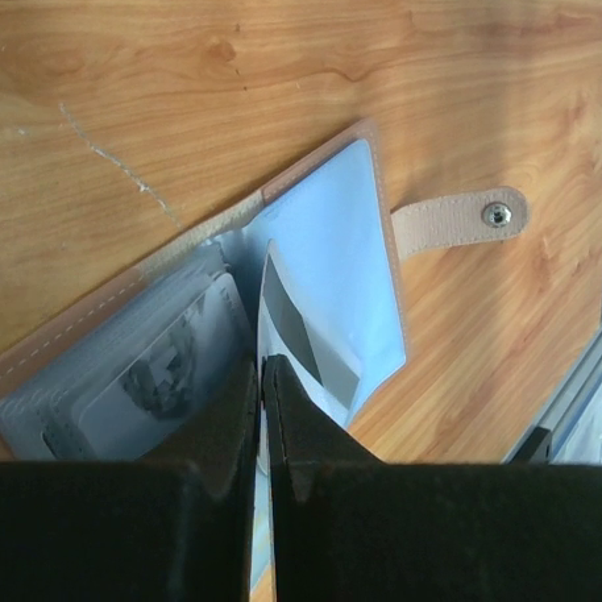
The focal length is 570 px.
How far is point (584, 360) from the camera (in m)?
0.491
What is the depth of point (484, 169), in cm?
27.7
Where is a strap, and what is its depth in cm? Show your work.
Position in the image: (481, 216)
Edge pixels: (456, 195), (465, 244)
Apparent size = √((465 − 456)² + (244 − 195)²) = 50 px
Real size ≈ 2.0 cm
Depth = focal length × real size ÷ apparent size = 570 × 2.0 ÷ 50 = 22.8 cm
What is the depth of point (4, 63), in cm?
10.9
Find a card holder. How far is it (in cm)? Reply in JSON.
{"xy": [314, 212], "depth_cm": 17.0}
